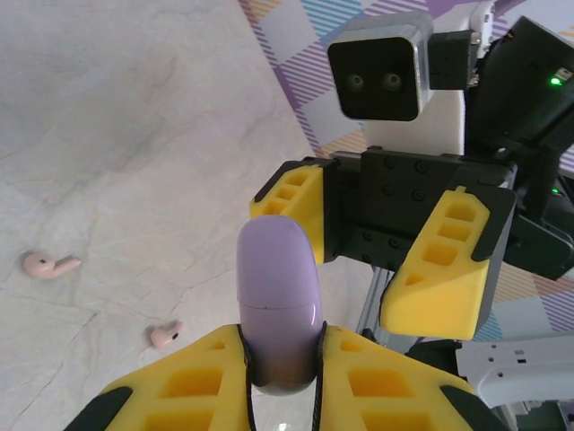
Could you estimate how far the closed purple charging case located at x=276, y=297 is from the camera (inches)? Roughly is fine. Estimated at 3in.
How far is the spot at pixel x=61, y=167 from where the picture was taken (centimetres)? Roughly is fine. It's 26cm away.
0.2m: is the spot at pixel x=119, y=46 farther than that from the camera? Yes.
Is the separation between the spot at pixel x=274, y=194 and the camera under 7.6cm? No.
